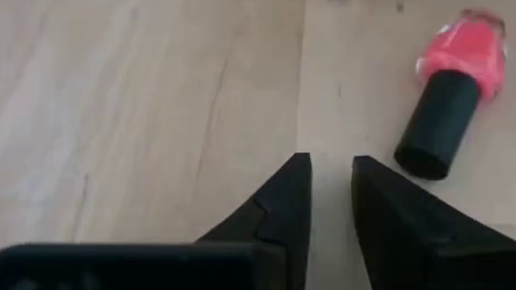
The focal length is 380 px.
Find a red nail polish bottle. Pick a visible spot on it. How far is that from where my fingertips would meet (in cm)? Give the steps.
Where the fingertips would meet: pixel (330, 167), depth ≈ 10.9 cm
Red nail polish bottle: pixel (458, 67), depth ≈ 11.5 cm
Ahead = object depth − fingertip depth = 11.5 − 10.9 = 0.6 cm
Right of the fingertips ≈ 4.0 cm
Down from the fingertips ≈ -3.0 cm
Straight-line distance = √(ahead² + right² + down²) = √(0.6² + 4.0² + (-3.0)²) = 5.0 cm
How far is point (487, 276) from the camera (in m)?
0.04
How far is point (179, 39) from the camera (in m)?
0.13
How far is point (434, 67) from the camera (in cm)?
12.0
